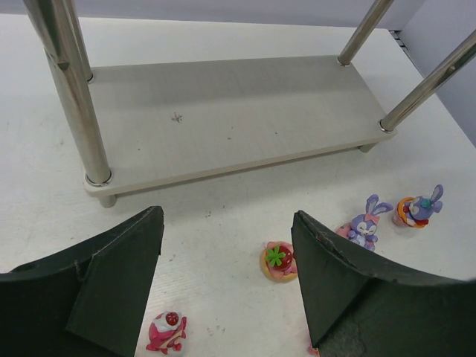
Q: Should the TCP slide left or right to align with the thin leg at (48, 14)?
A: left
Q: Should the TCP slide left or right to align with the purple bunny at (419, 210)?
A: right
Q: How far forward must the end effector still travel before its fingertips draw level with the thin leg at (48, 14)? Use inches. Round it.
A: 4 in
